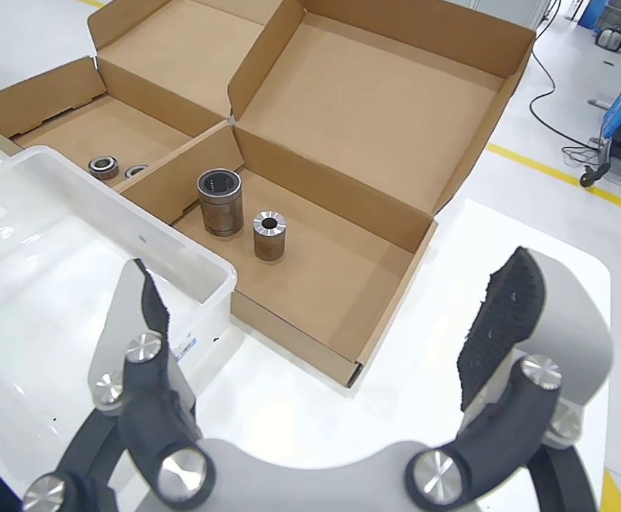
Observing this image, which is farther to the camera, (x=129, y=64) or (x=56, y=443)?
(x=129, y=64)

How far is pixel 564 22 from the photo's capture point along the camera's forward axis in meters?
3.79

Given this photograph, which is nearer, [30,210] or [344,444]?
[344,444]

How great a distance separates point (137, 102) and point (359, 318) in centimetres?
52.2

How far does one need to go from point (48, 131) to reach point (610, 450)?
4.964 ft

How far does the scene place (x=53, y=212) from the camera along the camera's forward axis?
431 mm

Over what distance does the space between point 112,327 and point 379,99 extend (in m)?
0.43

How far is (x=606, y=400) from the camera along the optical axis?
0.35m

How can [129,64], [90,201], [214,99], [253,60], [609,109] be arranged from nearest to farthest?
[90,201] < [253,60] < [214,99] < [129,64] < [609,109]

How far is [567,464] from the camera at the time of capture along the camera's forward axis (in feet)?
0.24

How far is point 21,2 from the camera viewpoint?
236.3 centimetres

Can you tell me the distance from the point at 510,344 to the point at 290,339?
0.27 m

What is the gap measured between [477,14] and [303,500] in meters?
0.48

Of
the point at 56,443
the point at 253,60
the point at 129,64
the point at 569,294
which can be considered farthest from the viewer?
the point at 129,64

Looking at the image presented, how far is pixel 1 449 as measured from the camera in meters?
0.23

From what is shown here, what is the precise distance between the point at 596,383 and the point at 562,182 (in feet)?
6.70

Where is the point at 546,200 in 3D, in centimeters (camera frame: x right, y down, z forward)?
(112.6, -26.8, 154.6)

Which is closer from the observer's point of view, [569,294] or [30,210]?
[569,294]

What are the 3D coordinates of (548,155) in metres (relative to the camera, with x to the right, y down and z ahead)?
(1.344, -0.575, 1.808)

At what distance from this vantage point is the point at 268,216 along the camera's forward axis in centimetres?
39.8

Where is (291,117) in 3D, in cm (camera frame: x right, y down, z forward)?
(-2.9, -19.2, 46.2)

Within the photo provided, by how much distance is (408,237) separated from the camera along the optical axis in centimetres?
43.5

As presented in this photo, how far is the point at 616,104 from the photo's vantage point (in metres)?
1.98
